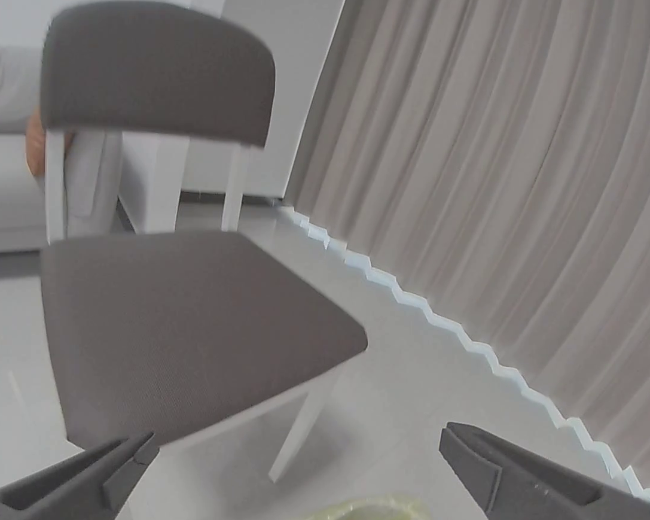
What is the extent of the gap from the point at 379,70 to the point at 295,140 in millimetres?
763

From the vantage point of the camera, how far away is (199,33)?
1.277 ft

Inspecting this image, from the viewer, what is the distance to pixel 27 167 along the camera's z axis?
626mm

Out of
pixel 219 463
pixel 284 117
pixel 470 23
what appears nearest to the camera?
pixel 219 463

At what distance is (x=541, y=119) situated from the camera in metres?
1.193

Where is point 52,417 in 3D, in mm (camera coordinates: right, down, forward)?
(-598, 346, 473)

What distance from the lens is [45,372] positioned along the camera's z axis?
1.808 ft

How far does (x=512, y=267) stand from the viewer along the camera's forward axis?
133.1 cm

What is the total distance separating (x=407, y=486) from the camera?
0.665 m

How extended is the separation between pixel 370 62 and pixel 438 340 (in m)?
1.652

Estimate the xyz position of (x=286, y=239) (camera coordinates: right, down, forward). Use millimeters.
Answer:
(-234, -126, 1873)

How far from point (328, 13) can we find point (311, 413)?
2361mm

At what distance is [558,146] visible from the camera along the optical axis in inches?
46.32

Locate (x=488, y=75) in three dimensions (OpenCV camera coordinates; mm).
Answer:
(836, -931, 1355)

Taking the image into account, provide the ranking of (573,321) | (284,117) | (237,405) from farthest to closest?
1. (284,117)
2. (573,321)
3. (237,405)

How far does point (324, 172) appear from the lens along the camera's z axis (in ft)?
6.906

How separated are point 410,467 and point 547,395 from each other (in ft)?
3.110

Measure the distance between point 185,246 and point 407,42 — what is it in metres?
1.800

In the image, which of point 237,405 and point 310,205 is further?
point 310,205

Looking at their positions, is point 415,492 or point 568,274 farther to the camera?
point 568,274

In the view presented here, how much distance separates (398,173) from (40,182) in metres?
1.673

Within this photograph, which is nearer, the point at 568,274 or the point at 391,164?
the point at 568,274

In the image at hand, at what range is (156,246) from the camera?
0.433m
